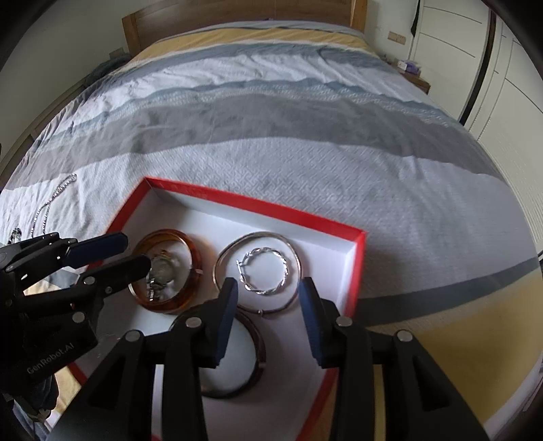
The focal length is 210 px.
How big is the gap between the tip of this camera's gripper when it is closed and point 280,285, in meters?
0.028

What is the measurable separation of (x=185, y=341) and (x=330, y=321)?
0.191ft

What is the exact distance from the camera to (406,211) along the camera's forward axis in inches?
7.13

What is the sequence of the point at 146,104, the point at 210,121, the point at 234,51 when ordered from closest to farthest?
the point at 210,121 < the point at 146,104 < the point at 234,51

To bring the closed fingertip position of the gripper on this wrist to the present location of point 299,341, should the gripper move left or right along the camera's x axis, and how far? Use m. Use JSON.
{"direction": "right", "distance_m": 0.021}

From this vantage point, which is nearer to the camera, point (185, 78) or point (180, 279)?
point (180, 279)

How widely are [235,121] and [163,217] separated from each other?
17.3 cm

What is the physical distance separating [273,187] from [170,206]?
4.15 inches

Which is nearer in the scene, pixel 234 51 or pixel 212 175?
pixel 212 175

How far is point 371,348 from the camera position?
65 mm

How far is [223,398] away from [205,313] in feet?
0.299

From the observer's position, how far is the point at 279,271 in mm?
162

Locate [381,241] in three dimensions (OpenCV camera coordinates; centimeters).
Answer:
(10.1, 1.2, 16.7)

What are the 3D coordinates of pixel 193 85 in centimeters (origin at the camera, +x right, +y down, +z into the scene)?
(-17.4, -33.3, 37.9)

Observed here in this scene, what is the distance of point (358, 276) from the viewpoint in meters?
0.118

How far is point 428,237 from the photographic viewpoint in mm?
165

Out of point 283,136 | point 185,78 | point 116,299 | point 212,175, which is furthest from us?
point 185,78

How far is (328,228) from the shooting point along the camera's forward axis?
14.6cm

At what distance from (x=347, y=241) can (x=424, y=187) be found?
0.512ft

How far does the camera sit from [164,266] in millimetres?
159

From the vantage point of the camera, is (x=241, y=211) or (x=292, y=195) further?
(x=292, y=195)

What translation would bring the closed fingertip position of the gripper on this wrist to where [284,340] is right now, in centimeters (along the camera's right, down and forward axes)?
(1.0, 4.5, 0.7)

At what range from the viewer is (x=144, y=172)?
223 millimetres

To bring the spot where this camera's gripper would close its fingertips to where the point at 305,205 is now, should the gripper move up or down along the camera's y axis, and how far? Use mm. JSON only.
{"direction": "up", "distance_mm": 57}

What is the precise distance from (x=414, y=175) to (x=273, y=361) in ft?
0.841

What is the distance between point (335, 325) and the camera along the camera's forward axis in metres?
0.075

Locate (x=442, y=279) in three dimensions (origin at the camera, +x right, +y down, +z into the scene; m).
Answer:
(0.166, 0.049, 0.143)
